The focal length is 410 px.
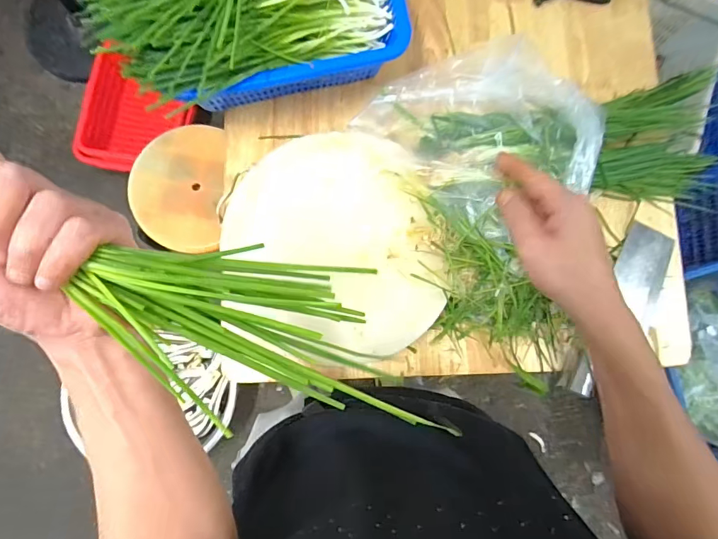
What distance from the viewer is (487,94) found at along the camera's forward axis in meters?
0.675

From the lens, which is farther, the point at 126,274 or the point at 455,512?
the point at 455,512

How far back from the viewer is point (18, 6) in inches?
55.96

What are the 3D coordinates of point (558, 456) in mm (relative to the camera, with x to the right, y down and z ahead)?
(644, 603, 1332)

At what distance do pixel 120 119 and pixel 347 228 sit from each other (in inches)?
44.79

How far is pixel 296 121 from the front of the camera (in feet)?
2.340

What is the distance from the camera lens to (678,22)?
1.445 meters

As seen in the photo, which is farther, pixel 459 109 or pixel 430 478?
pixel 459 109

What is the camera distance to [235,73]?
0.579m

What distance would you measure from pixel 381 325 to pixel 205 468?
364 millimetres

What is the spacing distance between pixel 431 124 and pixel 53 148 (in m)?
1.255

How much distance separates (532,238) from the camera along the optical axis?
1.094 ft

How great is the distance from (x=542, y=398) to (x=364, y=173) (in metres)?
1.110

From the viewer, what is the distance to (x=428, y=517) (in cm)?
28.9

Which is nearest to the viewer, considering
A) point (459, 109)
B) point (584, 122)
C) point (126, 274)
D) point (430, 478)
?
point (126, 274)

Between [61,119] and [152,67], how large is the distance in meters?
1.186

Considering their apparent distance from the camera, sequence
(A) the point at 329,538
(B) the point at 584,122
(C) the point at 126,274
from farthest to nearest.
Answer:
(B) the point at 584,122 → (A) the point at 329,538 → (C) the point at 126,274

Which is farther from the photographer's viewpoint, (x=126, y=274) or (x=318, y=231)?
(x=318, y=231)

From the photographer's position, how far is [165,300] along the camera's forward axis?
0.251 meters

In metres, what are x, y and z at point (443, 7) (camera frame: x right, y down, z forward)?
(0.153, -0.474, 0.748)

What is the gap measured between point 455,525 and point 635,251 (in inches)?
24.77

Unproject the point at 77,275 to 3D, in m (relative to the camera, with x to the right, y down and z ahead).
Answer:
(-0.160, 0.003, 0.236)

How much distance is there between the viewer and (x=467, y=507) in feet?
0.975
